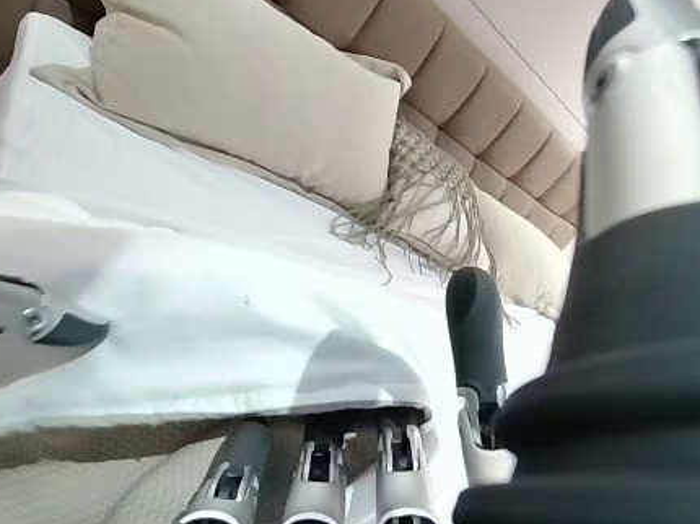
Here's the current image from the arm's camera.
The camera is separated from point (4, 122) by 58 cm.
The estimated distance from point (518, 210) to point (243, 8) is 113 cm.
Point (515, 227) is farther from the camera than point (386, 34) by 23 cm.
